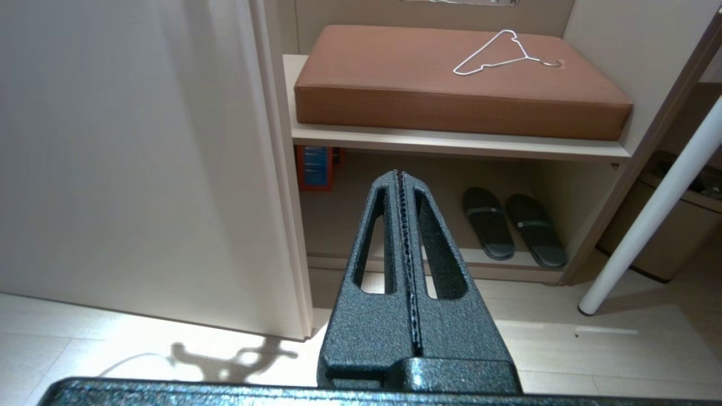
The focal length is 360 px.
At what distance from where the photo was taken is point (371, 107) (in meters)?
0.75

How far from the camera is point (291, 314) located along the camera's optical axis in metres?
0.79

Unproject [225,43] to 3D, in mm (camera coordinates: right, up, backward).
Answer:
(-158, 189, -432)

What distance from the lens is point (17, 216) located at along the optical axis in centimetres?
72.2

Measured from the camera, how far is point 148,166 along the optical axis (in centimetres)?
57.9

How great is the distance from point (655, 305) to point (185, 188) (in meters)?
1.16

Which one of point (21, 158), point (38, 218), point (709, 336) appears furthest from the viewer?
point (709, 336)

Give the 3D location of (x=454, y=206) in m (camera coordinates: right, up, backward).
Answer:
(0.300, -0.012, -1.136)

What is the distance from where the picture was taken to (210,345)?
0.85 meters

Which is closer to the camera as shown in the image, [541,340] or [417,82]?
[417,82]

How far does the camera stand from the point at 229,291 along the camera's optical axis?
30.42 inches

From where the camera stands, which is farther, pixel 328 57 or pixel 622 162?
pixel 328 57

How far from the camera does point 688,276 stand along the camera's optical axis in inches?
39.68

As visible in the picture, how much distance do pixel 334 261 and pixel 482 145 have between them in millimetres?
495

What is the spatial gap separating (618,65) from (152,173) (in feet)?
3.10

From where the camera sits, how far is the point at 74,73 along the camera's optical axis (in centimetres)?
49.3

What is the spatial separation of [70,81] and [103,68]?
0.06 m

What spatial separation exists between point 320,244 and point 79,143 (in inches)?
23.62

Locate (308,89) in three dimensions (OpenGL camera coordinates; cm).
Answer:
(-10.3, 22.7, -73.8)

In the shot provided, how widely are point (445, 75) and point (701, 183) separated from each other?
73.7 centimetres

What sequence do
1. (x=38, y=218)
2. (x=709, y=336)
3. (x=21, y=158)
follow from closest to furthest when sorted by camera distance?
(x=21, y=158) → (x=38, y=218) → (x=709, y=336)

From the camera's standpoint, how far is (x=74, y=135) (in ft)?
1.85

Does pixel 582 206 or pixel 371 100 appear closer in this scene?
pixel 371 100
